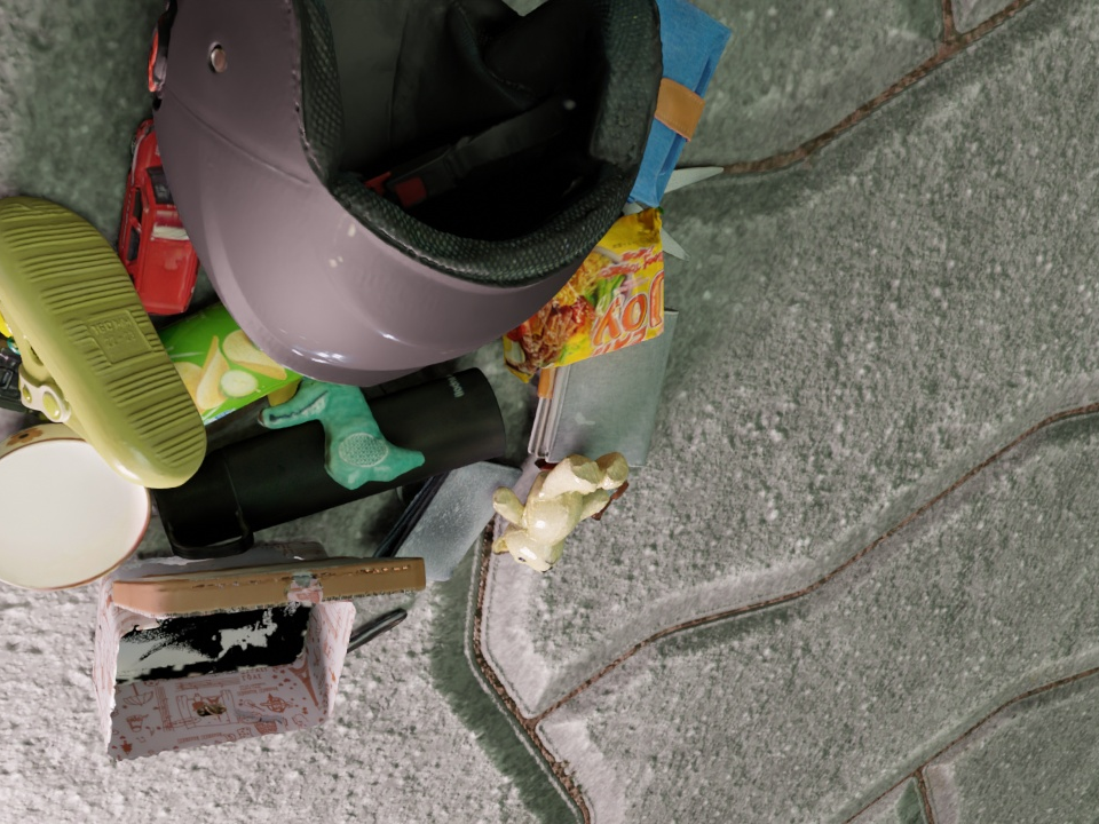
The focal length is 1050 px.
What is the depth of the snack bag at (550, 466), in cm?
88.4
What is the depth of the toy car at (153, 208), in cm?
63.0
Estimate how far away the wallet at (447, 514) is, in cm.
83.4
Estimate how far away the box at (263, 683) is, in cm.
73.4
